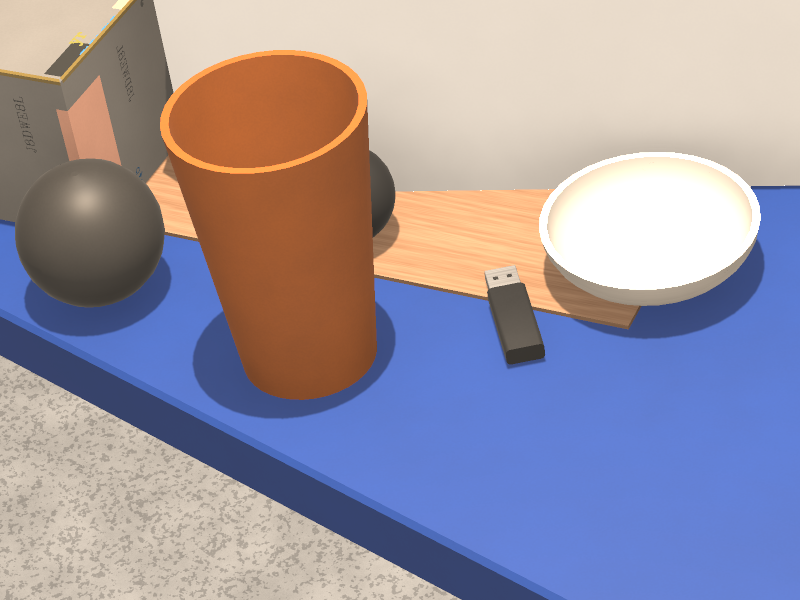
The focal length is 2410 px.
Depth estimate for the plug seen at column 513, row 316, please. Use inches. Digits only. 34.8
Compute the norm of the vector from the cup seen at column 282, row 215 to the point at column 142, row 23. Use inches. Digits only. 7.1
Give me the range from the camera to the bowl seen at column 650, row 227. Use inches. Digits only. 36.2
Find the distance between the cup seen at column 282, row 215 and the camera. Use inches. Digits only. 31.9
Please give distance of the ball seen at column 89, row 232 from the plug seen at column 513, row 316. Use inches. Digits only. 6.3
Distance of the ball seen at column 89, row 232 from the lens in inches? Digits only. 35.2
Pick the farther one: the point at column 255, row 1 or the point at column 366, row 573. point at column 366, row 573
